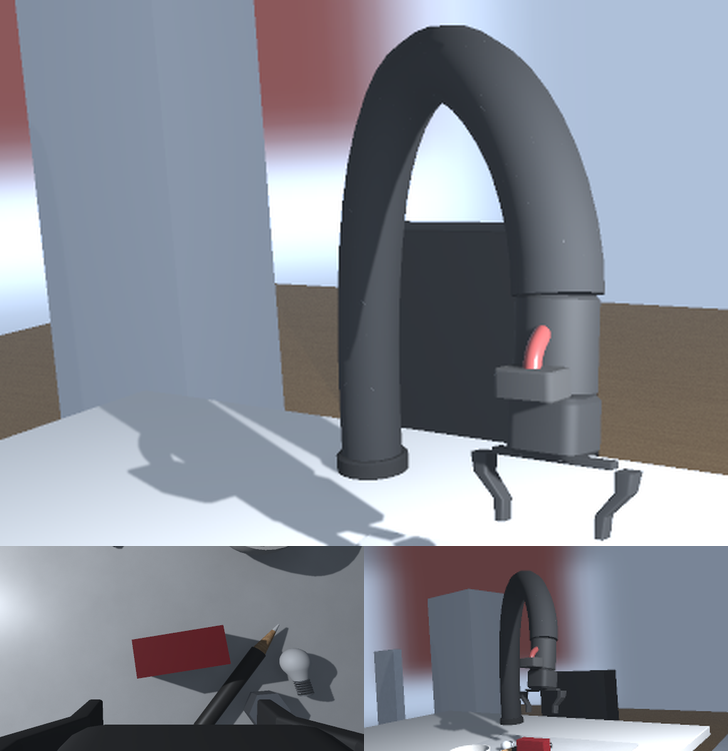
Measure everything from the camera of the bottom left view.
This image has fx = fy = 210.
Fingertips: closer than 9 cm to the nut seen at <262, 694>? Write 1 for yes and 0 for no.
0
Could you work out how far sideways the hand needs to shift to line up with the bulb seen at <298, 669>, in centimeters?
11.0 cm to the right
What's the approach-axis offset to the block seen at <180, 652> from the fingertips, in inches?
2.5 in
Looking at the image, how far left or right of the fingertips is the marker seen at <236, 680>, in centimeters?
5.8 cm to the right
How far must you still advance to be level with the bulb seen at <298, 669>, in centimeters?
7.7 cm
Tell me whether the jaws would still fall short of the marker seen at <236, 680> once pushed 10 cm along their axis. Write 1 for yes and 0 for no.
0
